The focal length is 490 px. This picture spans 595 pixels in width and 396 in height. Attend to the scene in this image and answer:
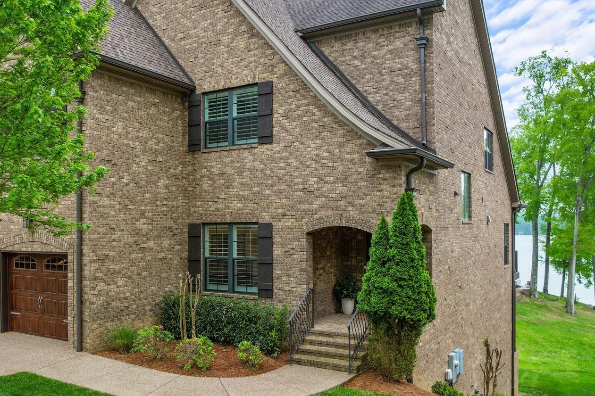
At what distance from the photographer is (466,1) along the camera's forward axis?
14711mm

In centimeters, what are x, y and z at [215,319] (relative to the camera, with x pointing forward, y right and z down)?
(1100, -188, 280)

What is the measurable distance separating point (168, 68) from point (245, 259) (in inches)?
201

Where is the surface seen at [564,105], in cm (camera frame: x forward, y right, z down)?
(3122, 1587, -546)

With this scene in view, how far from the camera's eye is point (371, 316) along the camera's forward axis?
8.97 m

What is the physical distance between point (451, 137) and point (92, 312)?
31.4 feet

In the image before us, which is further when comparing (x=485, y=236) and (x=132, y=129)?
(x=485, y=236)

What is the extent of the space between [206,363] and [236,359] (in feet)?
2.71

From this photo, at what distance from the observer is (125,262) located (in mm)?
10748

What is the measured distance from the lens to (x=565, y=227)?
35576 mm

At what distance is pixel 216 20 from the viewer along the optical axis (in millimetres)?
12336

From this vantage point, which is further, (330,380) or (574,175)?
(574,175)

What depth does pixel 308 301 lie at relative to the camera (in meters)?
10.5

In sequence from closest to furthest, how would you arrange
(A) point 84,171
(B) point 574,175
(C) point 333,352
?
1. (A) point 84,171
2. (C) point 333,352
3. (B) point 574,175

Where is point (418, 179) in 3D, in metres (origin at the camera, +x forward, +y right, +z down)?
(10.62, 2.52, -0.38)

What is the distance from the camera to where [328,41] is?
13.2m

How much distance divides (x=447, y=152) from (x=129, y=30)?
858cm

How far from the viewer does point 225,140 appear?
475 inches

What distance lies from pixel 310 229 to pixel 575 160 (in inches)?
1044

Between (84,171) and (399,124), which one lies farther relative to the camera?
(399,124)

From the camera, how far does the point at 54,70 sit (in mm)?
6125

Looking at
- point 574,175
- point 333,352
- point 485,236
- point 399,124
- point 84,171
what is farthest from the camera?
point 574,175

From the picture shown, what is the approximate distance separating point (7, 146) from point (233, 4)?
25.5 feet
